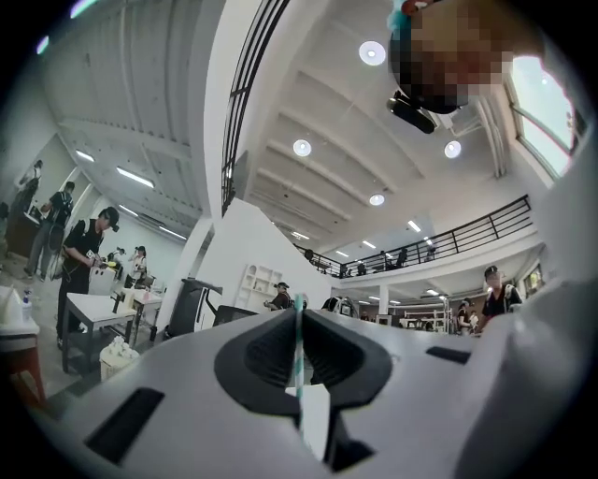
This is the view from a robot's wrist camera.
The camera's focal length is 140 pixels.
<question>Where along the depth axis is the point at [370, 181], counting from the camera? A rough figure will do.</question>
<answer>601 centimetres</answer>
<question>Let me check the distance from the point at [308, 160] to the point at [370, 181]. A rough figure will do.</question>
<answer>305 centimetres</answer>
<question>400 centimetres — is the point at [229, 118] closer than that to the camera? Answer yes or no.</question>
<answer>yes</answer>
